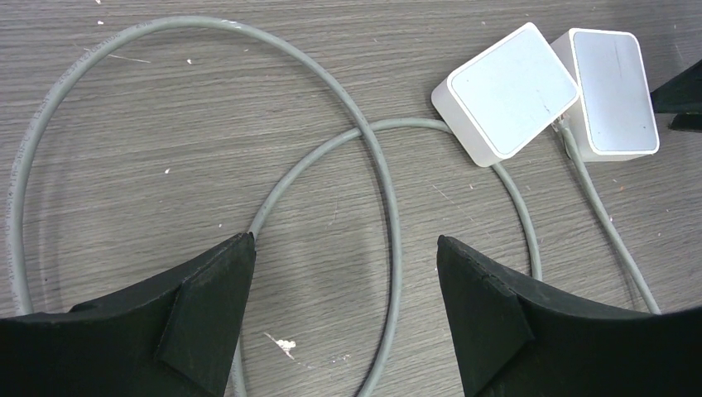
The estimated distance from the surface at (411, 198) to the surface at (68, 19) is 241 mm.
The surface at (300, 91) lies at roughly 241 mm from the camera.
The surface at (68, 19) sits 214 mm from the camera.
In camera coordinates, the surface at (381, 100) has a depth of 254 mm.
The distance between the camera and the surface at (272, 199) comes out to 224 mm.
Measured from the camera, the surface at (411, 198) is 248 mm away.
The surface at (302, 304) has a depth from the camera of 221 mm.
